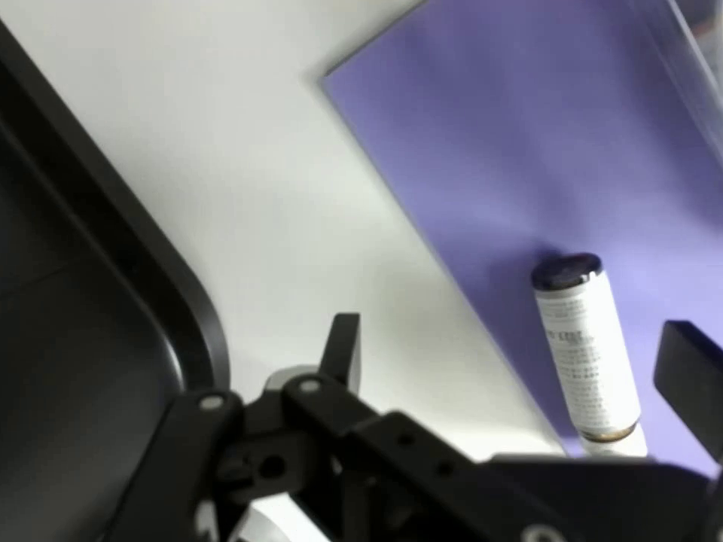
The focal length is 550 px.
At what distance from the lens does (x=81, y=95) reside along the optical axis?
19.4 centimetres

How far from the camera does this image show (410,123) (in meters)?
0.181

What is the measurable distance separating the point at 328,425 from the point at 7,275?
11.9 centimetres

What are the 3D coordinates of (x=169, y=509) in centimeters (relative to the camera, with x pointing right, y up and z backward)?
(-2.8, -3.5, -8.4)

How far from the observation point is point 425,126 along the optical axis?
0.180 m

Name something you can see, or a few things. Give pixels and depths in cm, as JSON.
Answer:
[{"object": "white-labelled vial", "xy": [590, 354], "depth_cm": 17.4}, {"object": "purple sheet", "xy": [451, 135], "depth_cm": 18.0}]

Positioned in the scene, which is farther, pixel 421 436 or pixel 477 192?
pixel 477 192

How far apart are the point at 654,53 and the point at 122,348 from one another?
0.193 meters

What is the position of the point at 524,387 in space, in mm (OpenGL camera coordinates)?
(61, -44, -203)

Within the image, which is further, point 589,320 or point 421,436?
point 589,320

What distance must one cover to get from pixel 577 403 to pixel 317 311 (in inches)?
3.84

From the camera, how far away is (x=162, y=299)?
19.9 cm

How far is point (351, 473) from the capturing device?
3.69 inches

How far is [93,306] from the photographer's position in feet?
0.610

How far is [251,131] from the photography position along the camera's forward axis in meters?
0.190

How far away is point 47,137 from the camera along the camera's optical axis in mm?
189

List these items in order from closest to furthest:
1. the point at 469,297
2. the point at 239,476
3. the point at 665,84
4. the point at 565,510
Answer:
the point at 565,510, the point at 239,476, the point at 665,84, the point at 469,297
